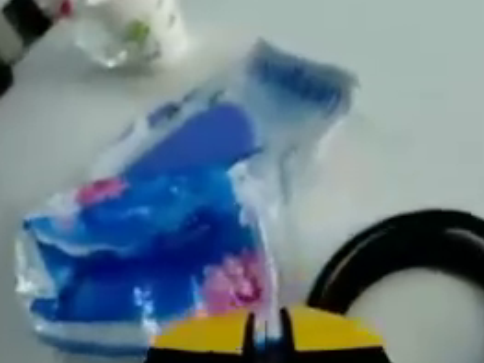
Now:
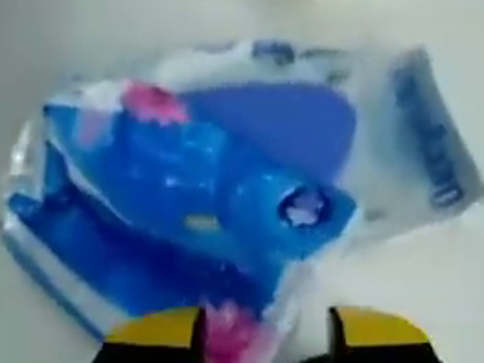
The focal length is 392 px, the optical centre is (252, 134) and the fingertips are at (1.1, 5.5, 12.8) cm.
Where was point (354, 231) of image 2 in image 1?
[281, 172]
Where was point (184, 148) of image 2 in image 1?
[140, 200]
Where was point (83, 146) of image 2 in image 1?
[66, 232]
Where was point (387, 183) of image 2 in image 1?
[287, 128]
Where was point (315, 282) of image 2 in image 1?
[283, 221]
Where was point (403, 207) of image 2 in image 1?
[305, 133]
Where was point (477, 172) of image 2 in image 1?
[339, 69]
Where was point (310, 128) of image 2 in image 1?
[215, 134]
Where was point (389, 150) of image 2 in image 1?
[275, 110]
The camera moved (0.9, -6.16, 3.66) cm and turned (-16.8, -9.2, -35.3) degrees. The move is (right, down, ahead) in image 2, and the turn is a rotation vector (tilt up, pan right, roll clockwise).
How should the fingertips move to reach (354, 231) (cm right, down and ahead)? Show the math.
Same point in image 1: (281, 172)
Lens distortion: small
Without the rotation = (281, 172) rotated by (16.8, 9.2, 35.3) degrees = (349, 92)
Disparity in y = 92 − 231 = -139 px
Pixels from centre = 92 − 134 = -42 px
Depth = (focal length × move down − pixels from centre × move ahead) / disparity = (392 × (-6.16) − (-42) × 3.66) / (-139) = (-2414.72 − (-153.72)) / (-139) = -2261 / (-139) = 16.3 cm
Right of the camera ≈ 4.4 cm
Down from the camera ≈ 4.2 cm
Offset = (right, down, depth) − fingertips = (4.4, 4.2, 16.3) − (1.1, 5.5, 12.8) = (3.3, -1.3, 3.5) cm
Would closing now pinch that exact spot? no
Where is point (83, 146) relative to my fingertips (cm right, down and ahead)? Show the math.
Same point in image 1: (66, 232)
Lens distortion: significant, but it mostly cancels in the depth
Without the rotation = (66, 232) rotated by (16.8, 9.2, 35.3) degrees = (147, 20)
Disparity in y = 20 − 146 = -126 px
Pixels from centre = 20 − 134 = -114 px
Depth = (focal length × move down − pixels from centre × move ahead) / disparity = (392 × (-6.16) − (-114) × 3.66) / (-126) = (-2414.72 − (-417.24)) / (-126) = -1997.48 / (-126) = 15.9 cm
Right of the camera ≈ -7.3 cm
Down from the camera ≈ 0.5 cm
Offset = (right, down, depth) − fingertips = (-7.3, 0.5, 15.9) − (1.1, 5.5, 12.8) = (-8.4, -5.0, 3.1) cm
Would closing now pinch that exact spot? no
